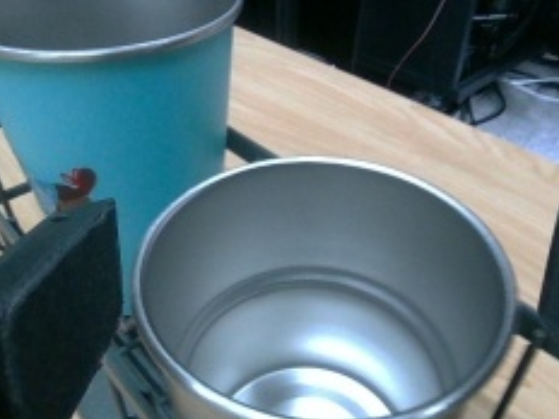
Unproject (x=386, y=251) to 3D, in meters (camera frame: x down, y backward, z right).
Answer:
(0.012, -0.149, 0.030)

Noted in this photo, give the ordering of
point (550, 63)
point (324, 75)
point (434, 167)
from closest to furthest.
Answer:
point (434, 167) → point (324, 75) → point (550, 63)

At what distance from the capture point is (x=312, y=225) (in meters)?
0.15

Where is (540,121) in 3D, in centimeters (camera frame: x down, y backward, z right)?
(-27.9, -165.6, 83.0)

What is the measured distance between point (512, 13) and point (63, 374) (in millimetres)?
1902

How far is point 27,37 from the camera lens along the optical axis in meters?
0.18

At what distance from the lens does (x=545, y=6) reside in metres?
1.80

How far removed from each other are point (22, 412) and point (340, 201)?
0.10m

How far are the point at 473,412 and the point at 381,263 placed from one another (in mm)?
112

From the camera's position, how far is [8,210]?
23.8cm

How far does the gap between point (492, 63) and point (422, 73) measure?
332mm

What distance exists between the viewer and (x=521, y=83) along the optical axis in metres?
1.85

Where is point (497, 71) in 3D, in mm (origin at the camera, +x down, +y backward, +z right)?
(-456, -1716, 717)

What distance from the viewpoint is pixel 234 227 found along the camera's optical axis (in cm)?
14.6

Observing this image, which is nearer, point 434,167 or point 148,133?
point 148,133

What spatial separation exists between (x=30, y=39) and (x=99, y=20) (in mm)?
26

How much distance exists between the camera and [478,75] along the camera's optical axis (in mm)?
1672

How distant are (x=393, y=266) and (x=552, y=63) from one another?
7.030ft

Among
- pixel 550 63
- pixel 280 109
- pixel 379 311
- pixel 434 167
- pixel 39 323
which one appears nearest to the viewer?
pixel 39 323

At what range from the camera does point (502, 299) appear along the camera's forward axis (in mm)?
92

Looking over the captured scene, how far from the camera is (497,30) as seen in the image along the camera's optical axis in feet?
5.48

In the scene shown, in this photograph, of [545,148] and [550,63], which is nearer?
[545,148]

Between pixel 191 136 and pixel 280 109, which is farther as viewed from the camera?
pixel 280 109
